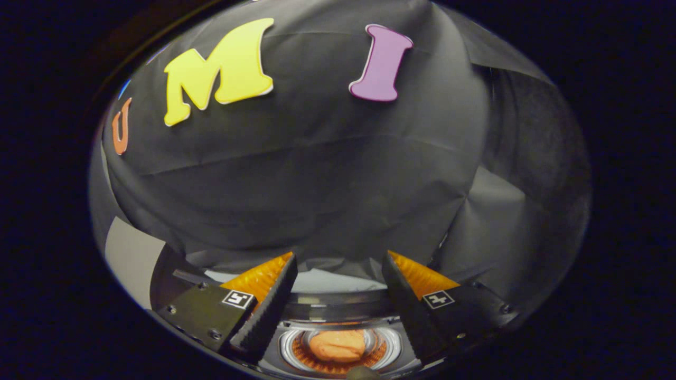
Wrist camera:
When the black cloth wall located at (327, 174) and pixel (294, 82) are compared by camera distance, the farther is the black cloth wall located at (327, 174).
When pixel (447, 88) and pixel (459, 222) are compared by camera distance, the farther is pixel (459, 222).
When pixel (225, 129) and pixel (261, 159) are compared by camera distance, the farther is pixel (261, 159).
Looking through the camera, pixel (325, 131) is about forty-one centimetres away.
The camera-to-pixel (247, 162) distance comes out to forty-one centimetres.
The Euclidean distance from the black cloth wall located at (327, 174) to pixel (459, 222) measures fifty-one centimetres.
